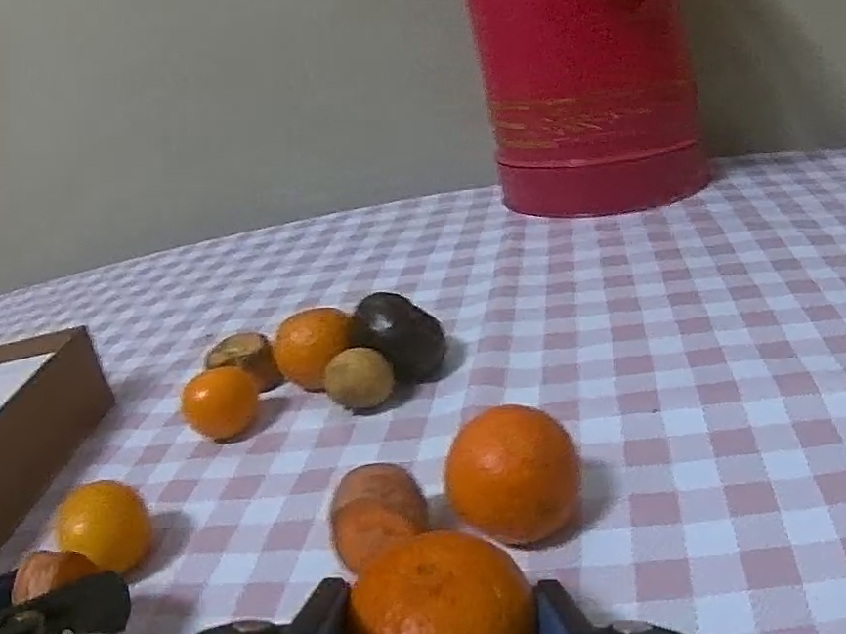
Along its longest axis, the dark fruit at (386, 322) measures 0.04 meters.
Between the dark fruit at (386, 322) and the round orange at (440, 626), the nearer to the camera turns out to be the round orange.
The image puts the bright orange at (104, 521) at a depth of 0.22 meters.
